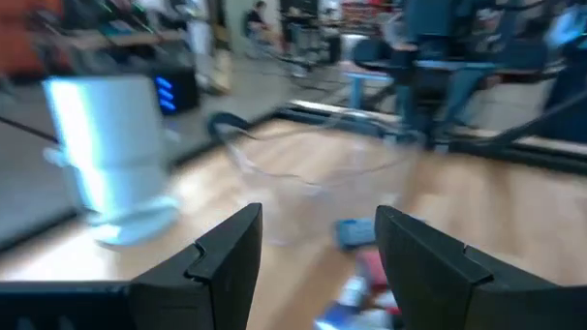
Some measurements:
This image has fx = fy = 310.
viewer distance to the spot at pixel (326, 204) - 49.3cm
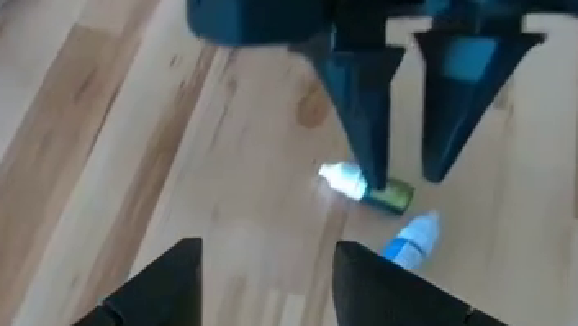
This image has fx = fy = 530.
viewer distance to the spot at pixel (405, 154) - 31.6cm
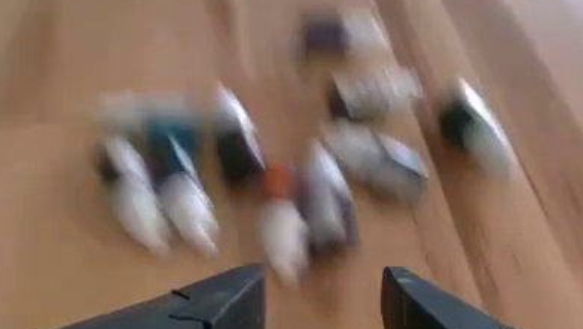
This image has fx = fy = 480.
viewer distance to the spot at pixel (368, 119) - 25.0cm
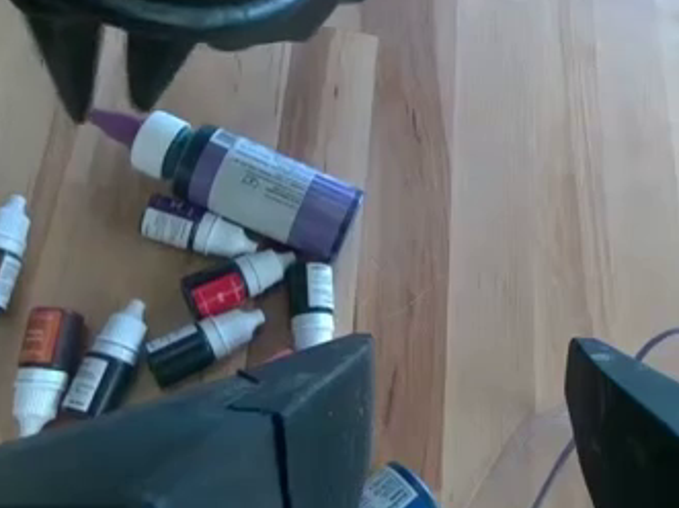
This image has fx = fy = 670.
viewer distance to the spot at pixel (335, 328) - 30.0cm
